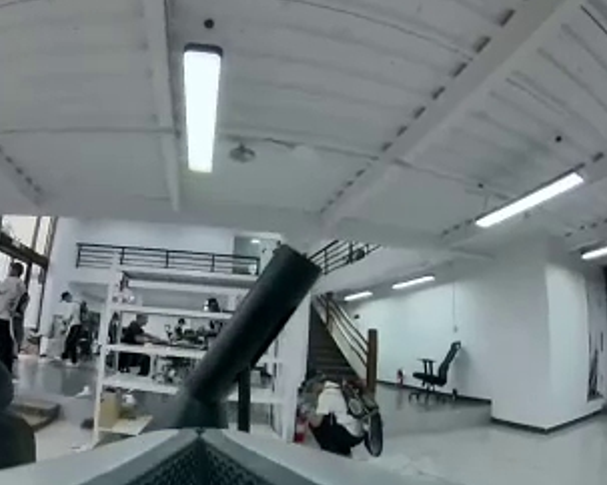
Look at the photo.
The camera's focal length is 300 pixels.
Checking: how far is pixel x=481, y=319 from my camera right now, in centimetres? 502.9 cm.
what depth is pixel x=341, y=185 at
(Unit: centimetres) 358.3 cm.
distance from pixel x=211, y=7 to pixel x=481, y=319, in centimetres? 557.4 cm.
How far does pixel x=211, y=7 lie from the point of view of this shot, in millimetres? 1468 mm.
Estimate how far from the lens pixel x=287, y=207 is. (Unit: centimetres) 411.0 cm.
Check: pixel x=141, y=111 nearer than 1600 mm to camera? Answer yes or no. No.
